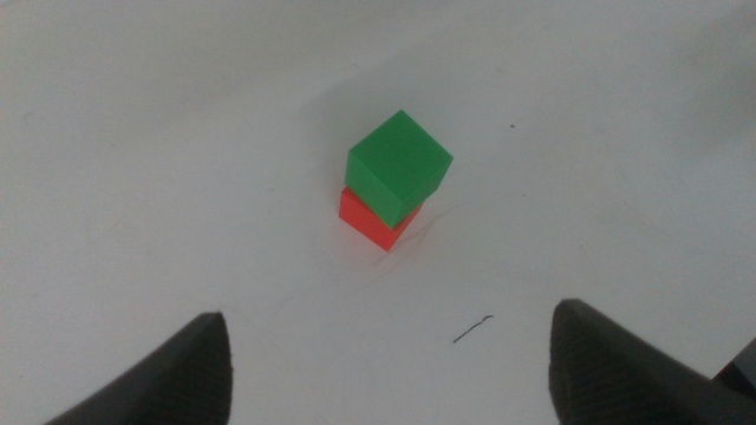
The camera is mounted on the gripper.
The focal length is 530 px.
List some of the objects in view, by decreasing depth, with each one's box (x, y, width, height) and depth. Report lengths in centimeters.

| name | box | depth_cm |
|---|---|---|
| red cube | [339, 188, 83, 63] | 40.4 |
| green cube | [345, 111, 107, 117] | 34.2 |

